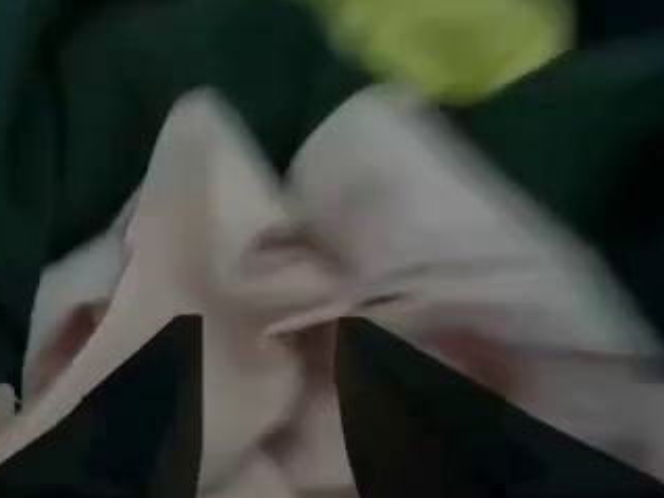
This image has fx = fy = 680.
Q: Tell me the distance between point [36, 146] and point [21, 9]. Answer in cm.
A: 3.4 centimetres
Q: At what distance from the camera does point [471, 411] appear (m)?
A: 0.077 metres
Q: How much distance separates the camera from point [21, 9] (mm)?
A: 152 millimetres
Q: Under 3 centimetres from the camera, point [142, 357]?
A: No
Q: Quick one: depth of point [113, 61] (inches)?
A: 6.2 inches
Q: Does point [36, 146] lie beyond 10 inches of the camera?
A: No
